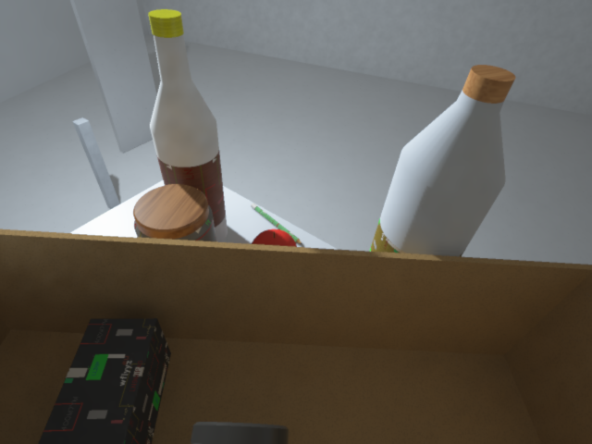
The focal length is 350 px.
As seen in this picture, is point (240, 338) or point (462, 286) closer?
point (462, 286)

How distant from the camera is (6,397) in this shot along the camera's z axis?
0.356m

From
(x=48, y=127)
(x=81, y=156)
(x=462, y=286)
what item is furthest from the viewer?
(x=48, y=127)

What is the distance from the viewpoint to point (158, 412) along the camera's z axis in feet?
1.166

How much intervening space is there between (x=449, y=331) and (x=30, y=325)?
1.558 ft

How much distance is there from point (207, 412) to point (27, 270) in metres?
0.222

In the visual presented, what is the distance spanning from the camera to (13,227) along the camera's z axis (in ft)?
5.065

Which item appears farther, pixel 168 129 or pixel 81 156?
pixel 81 156

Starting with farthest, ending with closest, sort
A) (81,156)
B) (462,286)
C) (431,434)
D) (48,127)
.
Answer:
(48,127) → (81,156) → (431,434) → (462,286)

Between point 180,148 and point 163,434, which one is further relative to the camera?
point 180,148

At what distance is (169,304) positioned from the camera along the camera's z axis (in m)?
0.363

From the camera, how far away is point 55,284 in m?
0.342

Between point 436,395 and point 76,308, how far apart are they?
40.2 centimetres

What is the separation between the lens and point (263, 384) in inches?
15.03

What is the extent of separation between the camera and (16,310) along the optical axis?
377 mm

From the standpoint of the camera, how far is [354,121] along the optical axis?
8.055 feet

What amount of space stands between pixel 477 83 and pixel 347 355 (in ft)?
1.023

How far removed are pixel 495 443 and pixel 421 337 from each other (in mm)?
119

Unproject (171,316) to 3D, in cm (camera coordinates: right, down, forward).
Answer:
(-13.5, 10.3, 38.0)

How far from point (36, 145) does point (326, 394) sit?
7.564ft

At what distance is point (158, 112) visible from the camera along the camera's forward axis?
0.382m

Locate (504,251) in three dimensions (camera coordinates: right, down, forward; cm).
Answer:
(97.8, 13.7, 163.6)

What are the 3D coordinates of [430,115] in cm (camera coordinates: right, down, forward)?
(100.5, -79.8, 260.6)
